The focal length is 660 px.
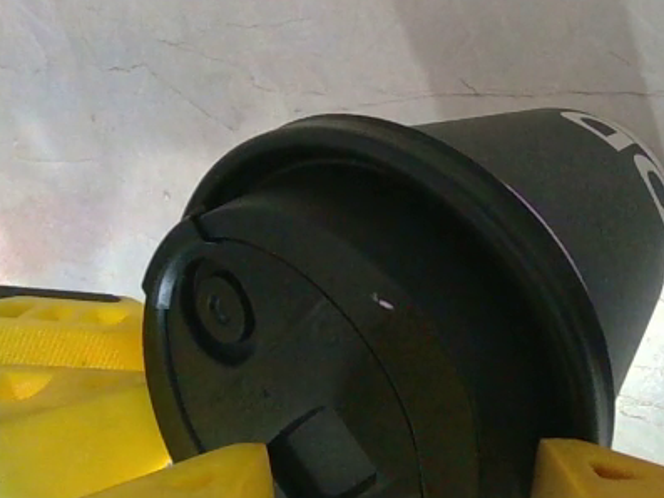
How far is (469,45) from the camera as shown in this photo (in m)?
0.20

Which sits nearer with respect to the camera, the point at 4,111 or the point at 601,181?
the point at 601,181

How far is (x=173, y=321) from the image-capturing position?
0.12m

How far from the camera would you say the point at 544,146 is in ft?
0.42

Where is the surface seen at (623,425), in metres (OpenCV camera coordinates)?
(0.093, 0.056, 0.203)

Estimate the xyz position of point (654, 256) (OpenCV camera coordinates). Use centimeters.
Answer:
(7.5, 0.2, 14.7)

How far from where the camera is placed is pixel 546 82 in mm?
184

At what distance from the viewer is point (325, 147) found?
0.10 m

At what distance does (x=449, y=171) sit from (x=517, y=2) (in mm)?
113

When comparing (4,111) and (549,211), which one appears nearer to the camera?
(549,211)

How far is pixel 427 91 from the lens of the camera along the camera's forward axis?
210mm

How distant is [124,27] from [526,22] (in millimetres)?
193

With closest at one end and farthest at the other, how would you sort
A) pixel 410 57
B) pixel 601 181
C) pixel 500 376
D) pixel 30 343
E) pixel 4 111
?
pixel 500 376, pixel 601 181, pixel 30 343, pixel 410 57, pixel 4 111

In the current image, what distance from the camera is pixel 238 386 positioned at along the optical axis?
111 mm

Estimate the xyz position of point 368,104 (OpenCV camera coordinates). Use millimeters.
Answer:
(13, -50, 227)

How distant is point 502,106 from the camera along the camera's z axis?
195 mm

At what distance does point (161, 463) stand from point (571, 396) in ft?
0.27

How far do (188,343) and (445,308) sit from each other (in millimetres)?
51

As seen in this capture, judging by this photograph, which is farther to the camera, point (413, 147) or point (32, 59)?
point (32, 59)

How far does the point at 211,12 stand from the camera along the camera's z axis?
26.2 centimetres

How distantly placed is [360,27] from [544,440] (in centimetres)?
16.8

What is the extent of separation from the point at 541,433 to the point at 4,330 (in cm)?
12.7

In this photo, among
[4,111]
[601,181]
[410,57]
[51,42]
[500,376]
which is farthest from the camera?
[4,111]
